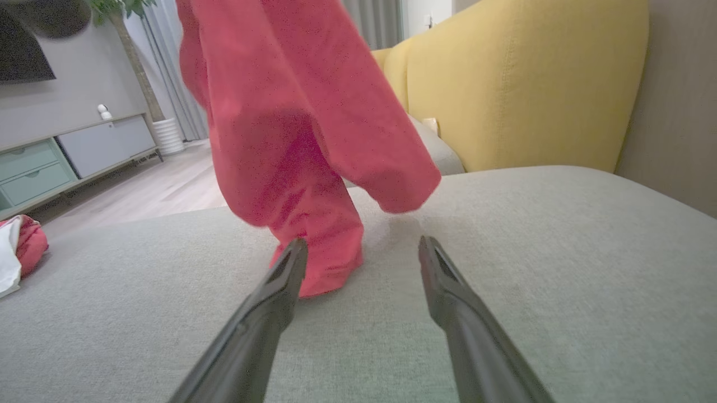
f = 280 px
Depth comparison of pixel 285,381 and pixel 484,214: the farther is pixel 484,214.
Pixel 198,340 lies at a distance from pixel 484,214 of about 12.5 inches.
Pixel 382,41 has a depth from the camera of 130.0 inches.
Along the optical axis, pixel 149,281 is offset behind pixel 198,340 by 3.0 inches.
The range from the camera to pixel 596,231 is 10.8 inches.
Looking through the camera, pixel 456,301 is about 3.0 inches away.
